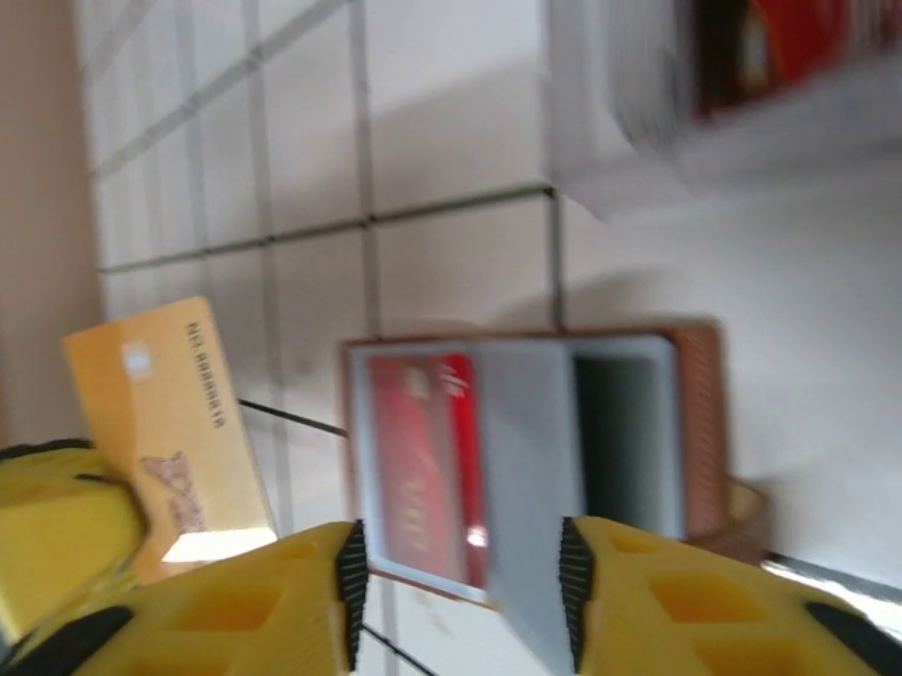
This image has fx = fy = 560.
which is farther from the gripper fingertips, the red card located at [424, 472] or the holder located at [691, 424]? red card
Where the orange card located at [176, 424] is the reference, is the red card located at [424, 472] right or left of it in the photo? right
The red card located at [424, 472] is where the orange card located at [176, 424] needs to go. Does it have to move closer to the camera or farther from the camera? farther
